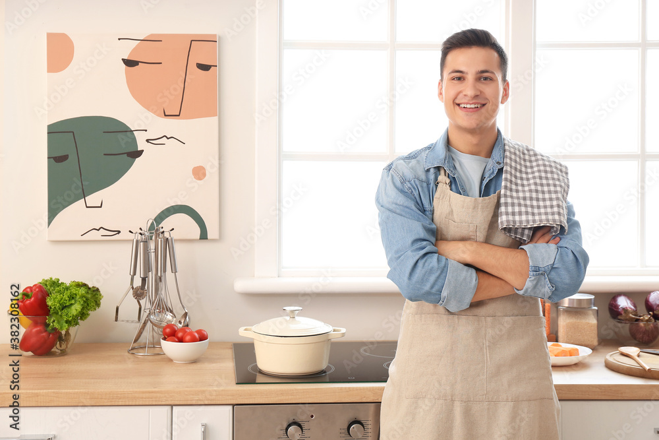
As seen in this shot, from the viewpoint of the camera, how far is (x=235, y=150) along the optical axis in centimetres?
210

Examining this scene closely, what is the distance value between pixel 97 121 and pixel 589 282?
2024 mm

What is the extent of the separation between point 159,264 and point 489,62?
1.30 meters

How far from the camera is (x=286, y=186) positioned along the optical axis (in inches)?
85.8

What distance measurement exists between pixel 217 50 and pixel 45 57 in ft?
2.15

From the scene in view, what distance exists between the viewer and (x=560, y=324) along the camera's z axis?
6.59 ft

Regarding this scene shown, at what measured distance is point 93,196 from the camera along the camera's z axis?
2.03 meters

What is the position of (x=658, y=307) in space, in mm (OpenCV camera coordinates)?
(1254, 331, 2014)

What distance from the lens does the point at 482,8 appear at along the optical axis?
2.20m

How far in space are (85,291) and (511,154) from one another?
4.87 ft

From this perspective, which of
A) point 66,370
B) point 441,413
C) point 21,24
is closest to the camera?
point 441,413

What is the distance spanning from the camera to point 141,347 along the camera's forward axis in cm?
192

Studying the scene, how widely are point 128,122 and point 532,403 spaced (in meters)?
1.69

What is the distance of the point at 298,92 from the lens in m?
2.17

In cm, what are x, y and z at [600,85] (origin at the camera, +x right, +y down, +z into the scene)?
(115, -57, 225)

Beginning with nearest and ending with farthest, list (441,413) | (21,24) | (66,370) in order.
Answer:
(441,413), (66,370), (21,24)

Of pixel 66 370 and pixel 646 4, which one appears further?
pixel 646 4

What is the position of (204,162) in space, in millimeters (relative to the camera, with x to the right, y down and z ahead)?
(-488, -224, 2066)

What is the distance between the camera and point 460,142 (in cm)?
139

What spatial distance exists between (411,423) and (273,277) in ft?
3.14

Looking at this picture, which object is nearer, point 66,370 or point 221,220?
point 66,370

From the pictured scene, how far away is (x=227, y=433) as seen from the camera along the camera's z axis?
1504 millimetres
